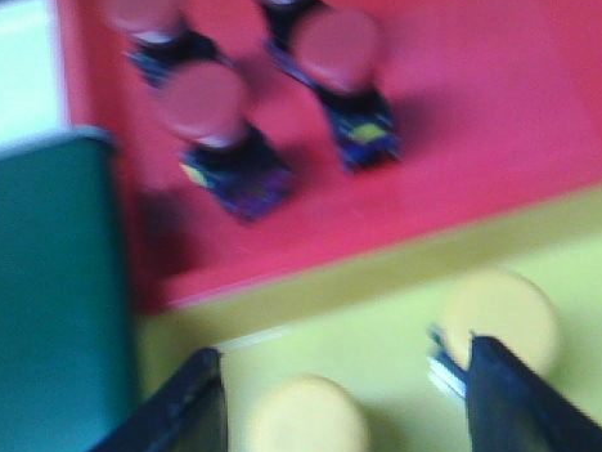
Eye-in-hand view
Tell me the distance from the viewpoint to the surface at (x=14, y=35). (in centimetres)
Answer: 40.7
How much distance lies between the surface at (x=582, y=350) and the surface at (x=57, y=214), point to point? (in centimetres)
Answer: 22.7
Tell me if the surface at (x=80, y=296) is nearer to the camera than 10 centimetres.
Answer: no
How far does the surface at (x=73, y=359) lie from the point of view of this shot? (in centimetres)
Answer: 23.5
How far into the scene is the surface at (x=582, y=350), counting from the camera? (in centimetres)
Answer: 27.1
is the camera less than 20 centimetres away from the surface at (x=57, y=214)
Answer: no
